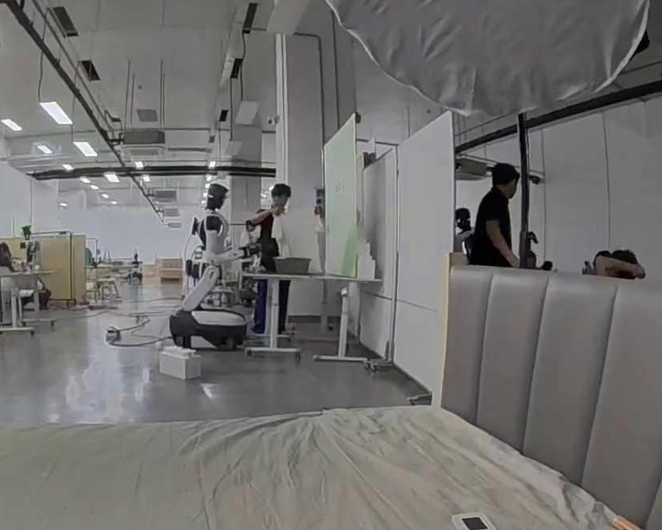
How far away from the viewer does point <408, 153> sit in m? Format: JSON -> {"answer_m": 3.48}
What's farther from the viewpoint: point <177, 218> or point <395, 198>? Format: JSON -> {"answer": "point <177, 218>"}
Camera distance of point <233, 390> in m? Format: JSON -> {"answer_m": 2.89}
Estimate depth: point <159, 206>. I need it in m. Format: JSON -> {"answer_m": 5.94}
what is distance of point <473, 519> to the camera
I need it in m. Format: JSON -> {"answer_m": 0.58}
How far from the camera would you say point <396, 161> is in m? Format: JSON -> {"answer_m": 3.70}
